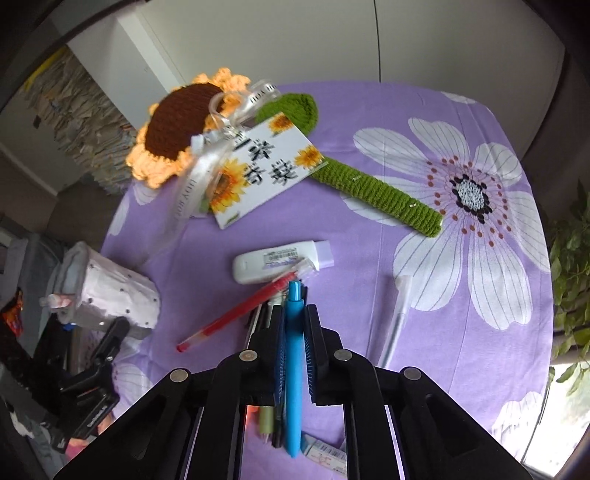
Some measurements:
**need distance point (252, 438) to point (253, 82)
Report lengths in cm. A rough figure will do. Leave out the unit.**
69

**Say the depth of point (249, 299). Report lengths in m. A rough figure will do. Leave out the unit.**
0.17

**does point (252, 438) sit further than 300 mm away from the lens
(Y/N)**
N

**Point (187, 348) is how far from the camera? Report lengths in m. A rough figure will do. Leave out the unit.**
0.18

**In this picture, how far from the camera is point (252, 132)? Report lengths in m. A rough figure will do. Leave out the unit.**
0.21

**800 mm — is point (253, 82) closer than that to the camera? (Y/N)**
Y

